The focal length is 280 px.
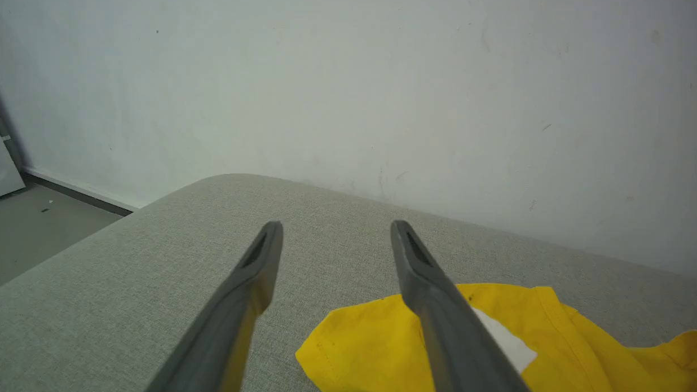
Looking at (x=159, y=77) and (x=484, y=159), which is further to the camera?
(x=159, y=77)

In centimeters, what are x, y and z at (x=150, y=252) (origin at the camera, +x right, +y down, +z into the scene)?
(-20.1, 5.8, 28.0)

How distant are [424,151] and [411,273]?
1.419 feet

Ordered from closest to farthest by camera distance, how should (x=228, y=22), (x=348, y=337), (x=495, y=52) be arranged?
(x=348, y=337)
(x=495, y=52)
(x=228, y=22)

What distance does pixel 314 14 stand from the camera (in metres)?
0.45

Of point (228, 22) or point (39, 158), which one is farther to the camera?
point (39, 158)

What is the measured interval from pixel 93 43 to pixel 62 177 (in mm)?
631

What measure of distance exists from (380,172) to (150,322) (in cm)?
41.3

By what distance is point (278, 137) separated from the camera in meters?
0.58

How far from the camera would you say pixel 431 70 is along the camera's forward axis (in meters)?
0.42

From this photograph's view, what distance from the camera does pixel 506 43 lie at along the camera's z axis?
1.233 feet

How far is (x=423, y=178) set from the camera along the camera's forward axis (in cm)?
50.9

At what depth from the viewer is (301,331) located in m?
0.21

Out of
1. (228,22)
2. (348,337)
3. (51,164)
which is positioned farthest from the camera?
(51,164)

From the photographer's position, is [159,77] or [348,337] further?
[159,77]

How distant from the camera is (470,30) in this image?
38.4 centimetres

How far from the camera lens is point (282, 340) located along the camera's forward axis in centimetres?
20.2

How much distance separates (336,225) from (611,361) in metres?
0.26

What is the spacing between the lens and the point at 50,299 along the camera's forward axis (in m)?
0.23

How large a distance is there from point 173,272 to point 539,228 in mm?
533

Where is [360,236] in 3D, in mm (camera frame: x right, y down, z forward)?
(14, 46, 322)

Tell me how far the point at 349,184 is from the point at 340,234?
10.12 inches

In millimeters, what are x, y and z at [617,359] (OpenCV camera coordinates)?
(176, 107, 175)
